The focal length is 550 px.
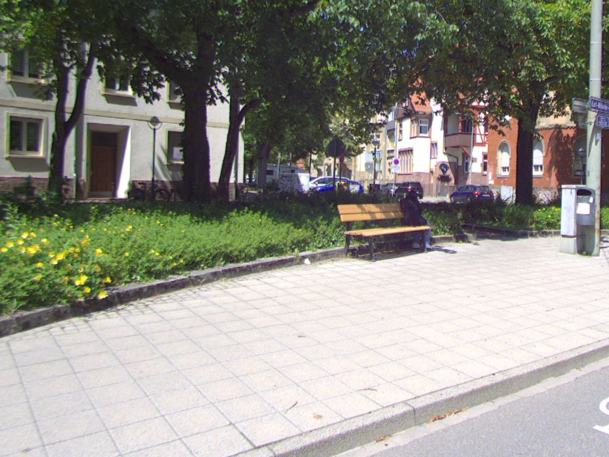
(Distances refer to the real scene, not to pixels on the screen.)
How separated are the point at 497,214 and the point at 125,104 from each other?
747 inches

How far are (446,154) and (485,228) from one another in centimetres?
4361

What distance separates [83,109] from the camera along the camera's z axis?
85.7 ft

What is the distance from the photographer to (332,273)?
747cm

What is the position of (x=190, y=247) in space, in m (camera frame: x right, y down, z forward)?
(-1.35, 0.21, 6.95)

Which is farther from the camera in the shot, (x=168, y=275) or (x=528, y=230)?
(x=528, y=230)

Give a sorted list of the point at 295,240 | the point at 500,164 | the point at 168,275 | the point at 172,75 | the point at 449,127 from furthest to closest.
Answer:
the point at 449,127 > the point at 500,164 > the point at 172,75 > the point at 295,240 > the point at 168,275

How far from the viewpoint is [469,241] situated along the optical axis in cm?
1125

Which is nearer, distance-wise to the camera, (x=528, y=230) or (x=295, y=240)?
(x=295, y=240)

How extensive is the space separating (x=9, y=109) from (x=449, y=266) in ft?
72.3

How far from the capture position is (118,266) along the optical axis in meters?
6.45

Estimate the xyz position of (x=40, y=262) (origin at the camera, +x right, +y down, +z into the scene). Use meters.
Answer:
(-2.22, 0.27, 5.09)

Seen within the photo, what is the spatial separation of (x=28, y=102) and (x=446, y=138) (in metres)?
40.5

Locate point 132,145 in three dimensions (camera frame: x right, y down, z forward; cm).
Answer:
(-811, -386, 2759)

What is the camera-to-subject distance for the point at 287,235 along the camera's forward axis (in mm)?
8688

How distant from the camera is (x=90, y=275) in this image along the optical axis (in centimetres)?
573

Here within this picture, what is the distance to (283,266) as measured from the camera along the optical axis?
790 cm

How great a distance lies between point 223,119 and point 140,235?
23896 millimetres

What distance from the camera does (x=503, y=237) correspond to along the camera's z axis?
40.3ft

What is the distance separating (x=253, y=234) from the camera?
26.7 feet

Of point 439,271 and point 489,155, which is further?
point 489,155

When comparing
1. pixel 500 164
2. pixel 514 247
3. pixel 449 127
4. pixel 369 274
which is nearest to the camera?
pixel 369 274

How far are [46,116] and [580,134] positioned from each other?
29901mm
